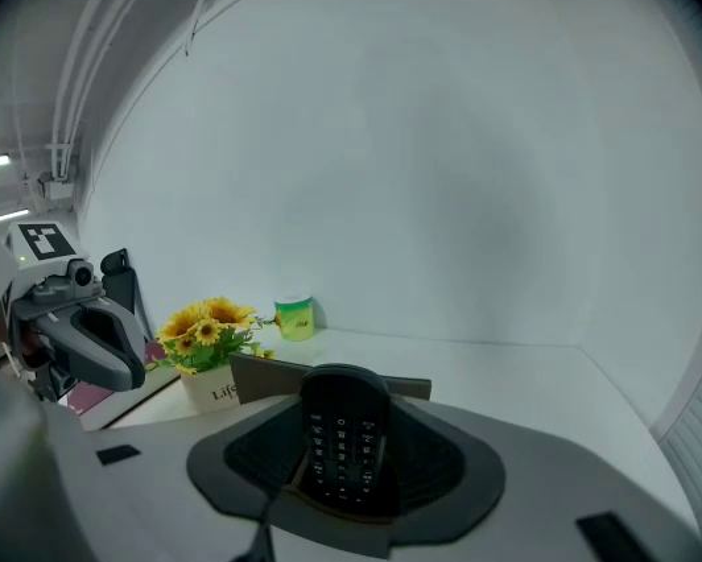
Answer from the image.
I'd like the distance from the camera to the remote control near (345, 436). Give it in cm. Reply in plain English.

Along the camera's viewing axis, the remote control near (345, 436) is 9.4 cm out.

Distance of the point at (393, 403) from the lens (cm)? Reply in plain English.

The point at (393, 403) appears at a camera distance of 9.1 cm.

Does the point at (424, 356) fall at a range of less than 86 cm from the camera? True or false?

True.

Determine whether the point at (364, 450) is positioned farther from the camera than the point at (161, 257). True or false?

False.

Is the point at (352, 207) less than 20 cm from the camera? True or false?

False.

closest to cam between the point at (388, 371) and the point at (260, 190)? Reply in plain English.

Between the point at (388, 371) and the point at (260, 190), the lens is nearest to the point at (388, 371).

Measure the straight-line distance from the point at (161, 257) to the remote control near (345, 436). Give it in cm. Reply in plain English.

The distance from the point at (161, 257) to the remote control near (345, 436) is 117.4 cm.

